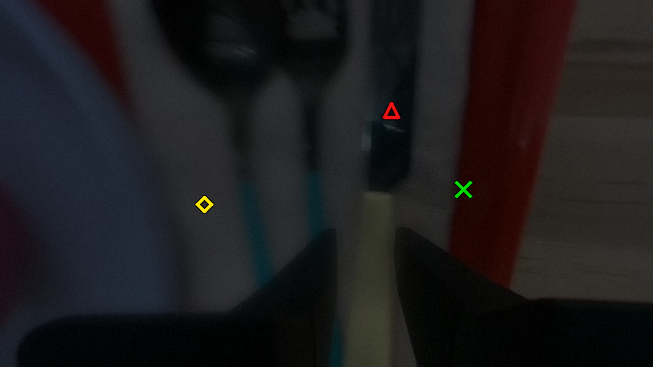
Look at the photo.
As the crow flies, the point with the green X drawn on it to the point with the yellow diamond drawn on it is 100 millimetres.
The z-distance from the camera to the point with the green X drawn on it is 107 millimetres.
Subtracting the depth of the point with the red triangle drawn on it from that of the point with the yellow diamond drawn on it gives 28 millimetres.
